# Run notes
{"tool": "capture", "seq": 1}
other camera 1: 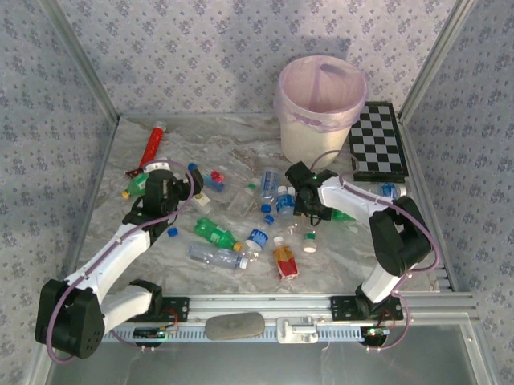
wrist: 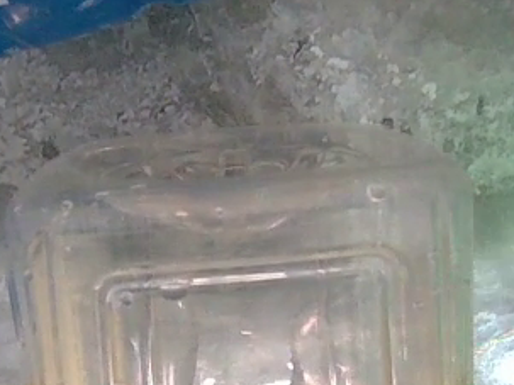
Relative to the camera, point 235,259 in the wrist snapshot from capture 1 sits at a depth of 8 centimeters.
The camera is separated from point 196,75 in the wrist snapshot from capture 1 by 12 centimeters.
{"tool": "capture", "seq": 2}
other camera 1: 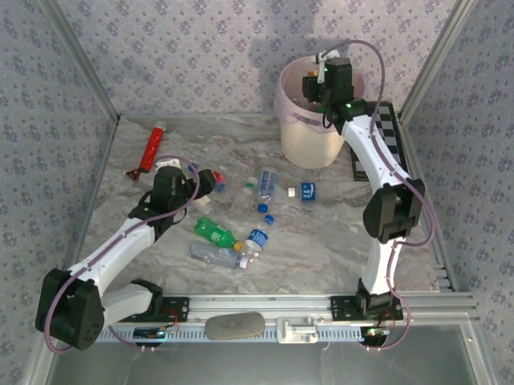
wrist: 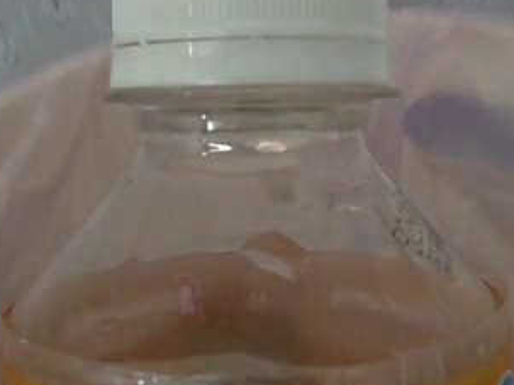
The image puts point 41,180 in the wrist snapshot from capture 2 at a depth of 19 centimeters.
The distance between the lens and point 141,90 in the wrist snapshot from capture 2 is 8 centimeters.
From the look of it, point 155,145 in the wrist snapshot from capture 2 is 9 centimeters from the camera.
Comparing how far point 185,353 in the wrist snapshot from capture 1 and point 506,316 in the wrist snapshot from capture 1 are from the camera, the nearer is point 185,353 in the wrist snapshot from capture 1.
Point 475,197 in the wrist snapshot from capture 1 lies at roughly 13 centimeters from the camera.
